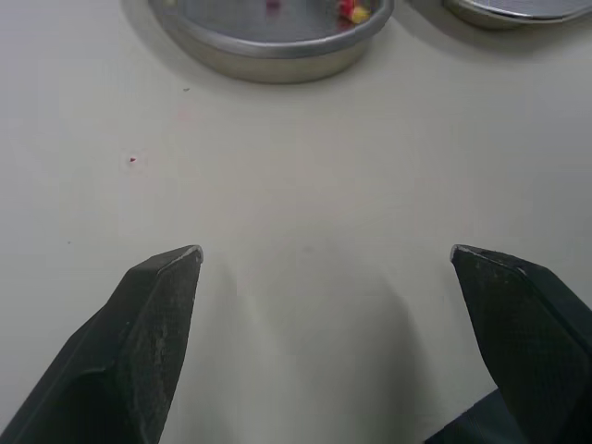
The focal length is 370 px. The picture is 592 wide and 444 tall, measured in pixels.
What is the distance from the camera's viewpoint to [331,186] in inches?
5.59

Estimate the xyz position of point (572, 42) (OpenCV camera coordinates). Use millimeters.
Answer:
(146, -95, 194)

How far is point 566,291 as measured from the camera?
67 millimetres

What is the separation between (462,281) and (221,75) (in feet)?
0.431

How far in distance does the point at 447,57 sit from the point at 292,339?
15.5 centimetres

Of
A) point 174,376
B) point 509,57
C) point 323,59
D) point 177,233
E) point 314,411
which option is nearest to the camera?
point 174,376

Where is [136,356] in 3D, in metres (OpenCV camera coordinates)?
(-0.027, 0.023, 0.060)

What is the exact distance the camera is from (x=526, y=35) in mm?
193

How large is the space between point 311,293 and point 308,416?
3.7 cm

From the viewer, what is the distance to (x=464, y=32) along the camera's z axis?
19.0 cm

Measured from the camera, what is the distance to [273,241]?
5.08 inches

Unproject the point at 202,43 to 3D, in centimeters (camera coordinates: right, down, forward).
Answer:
(-4.0, -7.3, 15.0)

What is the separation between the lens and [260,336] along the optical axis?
0.375ft

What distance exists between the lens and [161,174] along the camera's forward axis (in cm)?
13.7

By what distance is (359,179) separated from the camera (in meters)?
0.144

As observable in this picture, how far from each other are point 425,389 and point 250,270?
6.7 cm

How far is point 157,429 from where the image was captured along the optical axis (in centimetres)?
6.7

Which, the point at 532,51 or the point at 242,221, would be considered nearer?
the point at 242,221

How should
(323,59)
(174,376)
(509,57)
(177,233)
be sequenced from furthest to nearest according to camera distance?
(509,57) → (323,59) → (177,233) → (174,376)

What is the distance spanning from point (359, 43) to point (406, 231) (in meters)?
0.086

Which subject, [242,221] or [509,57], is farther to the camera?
[509,57]

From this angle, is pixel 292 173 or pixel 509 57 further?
pixel 509 57

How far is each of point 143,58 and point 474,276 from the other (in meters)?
0.159
